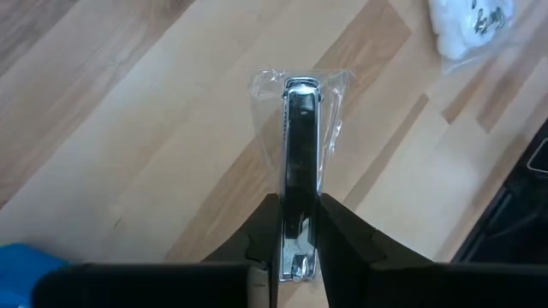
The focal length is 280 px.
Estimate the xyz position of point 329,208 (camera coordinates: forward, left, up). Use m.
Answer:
(0.090, -0.017, -0.017)

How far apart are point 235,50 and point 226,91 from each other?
0.028 meters

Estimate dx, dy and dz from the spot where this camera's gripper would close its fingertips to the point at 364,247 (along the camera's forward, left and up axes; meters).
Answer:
(-0.045, -0.011, -0.002)

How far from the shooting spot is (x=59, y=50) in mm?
158

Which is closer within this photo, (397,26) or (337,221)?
(337,221)

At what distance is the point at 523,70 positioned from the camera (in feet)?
0.940

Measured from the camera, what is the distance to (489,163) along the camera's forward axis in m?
0.284

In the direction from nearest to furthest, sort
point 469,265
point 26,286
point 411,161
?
point 469,265 → point 26,286 → point 411,161

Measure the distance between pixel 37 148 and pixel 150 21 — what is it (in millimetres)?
100

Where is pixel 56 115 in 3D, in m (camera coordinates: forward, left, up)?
(0.160, 0.128, 0.024)

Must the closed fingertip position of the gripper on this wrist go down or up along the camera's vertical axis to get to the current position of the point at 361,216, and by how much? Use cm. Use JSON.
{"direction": "down", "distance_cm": 3.2}

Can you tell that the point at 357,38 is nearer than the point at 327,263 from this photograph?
No

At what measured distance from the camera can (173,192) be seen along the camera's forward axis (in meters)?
0.186

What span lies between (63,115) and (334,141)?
182 millimetres

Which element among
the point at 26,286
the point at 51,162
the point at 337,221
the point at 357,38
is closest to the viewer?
the point at 337,221

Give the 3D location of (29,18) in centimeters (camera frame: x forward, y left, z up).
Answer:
(15.2, 13.6, 7.7)

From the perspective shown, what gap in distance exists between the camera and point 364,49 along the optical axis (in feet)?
0.732

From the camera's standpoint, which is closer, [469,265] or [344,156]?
[469,265]

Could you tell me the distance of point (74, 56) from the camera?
160 millimetres

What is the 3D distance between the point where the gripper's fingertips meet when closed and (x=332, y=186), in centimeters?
12.2

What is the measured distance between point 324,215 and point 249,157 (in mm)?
122

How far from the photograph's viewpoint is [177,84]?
0.591 ft

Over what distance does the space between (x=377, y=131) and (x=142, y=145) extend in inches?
7.14

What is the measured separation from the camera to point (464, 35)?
226mm

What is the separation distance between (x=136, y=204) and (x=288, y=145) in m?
0.135

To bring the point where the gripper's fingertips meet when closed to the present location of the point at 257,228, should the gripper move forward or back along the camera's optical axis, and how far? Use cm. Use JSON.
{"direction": "back", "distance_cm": 3.6}

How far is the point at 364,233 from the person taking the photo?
2.80 inches
